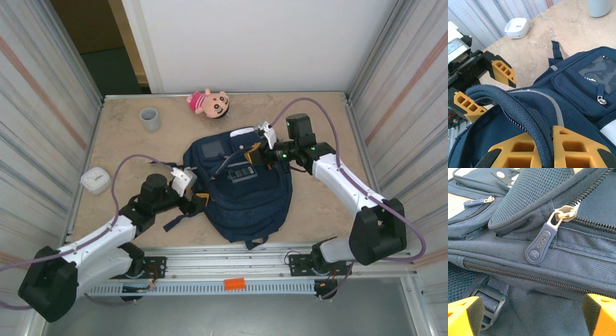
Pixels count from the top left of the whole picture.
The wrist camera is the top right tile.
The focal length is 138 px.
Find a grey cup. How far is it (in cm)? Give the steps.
Position in the image: (599, 7)
Edge pixels: (588, 8), (610, 8)
Size in the image = 610 - 588 = 22 px
True size ≈ 7.3 cm
Distance = focal length × true size / size in the image = 138 × 7.3 / 22 = 45.8 cm
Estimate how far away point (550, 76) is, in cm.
29.2
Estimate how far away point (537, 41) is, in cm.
53.1
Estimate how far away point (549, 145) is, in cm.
6.1
